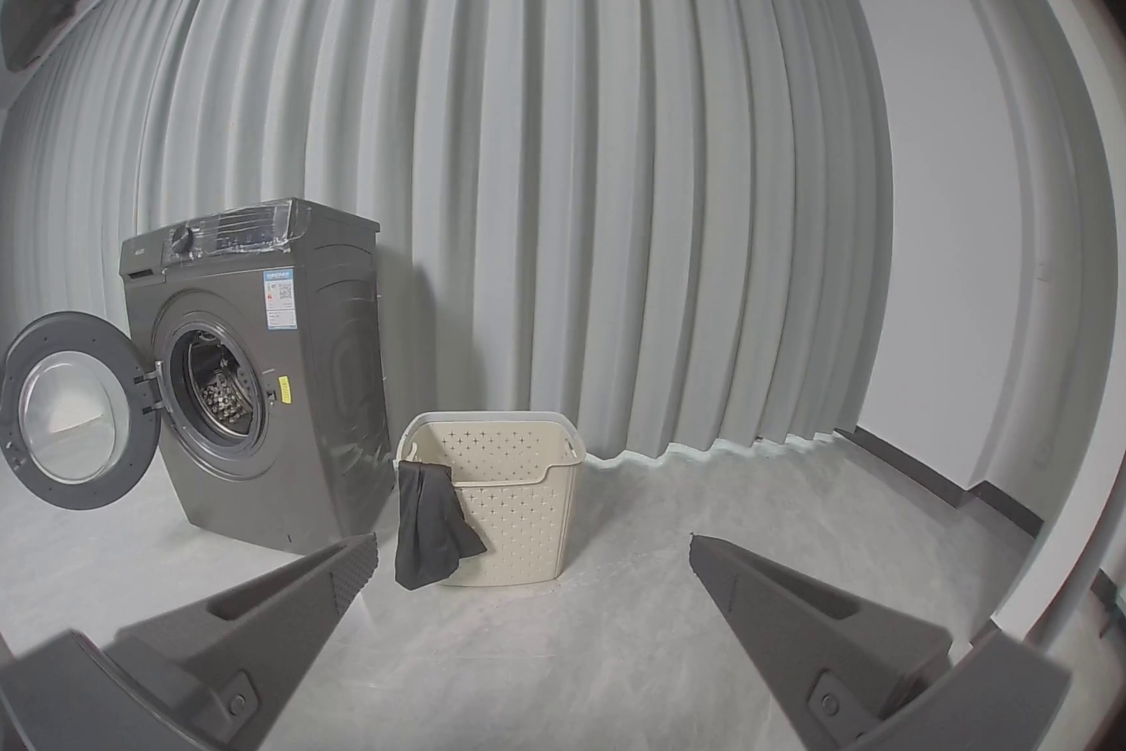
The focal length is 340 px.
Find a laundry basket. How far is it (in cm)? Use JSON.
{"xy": [514, 465], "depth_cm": 88.4}
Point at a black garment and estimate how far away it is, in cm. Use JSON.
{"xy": [436, 534], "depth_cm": 58.1}
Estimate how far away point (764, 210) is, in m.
1.013
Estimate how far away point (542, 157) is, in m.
0.958
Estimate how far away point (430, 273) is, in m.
1.052
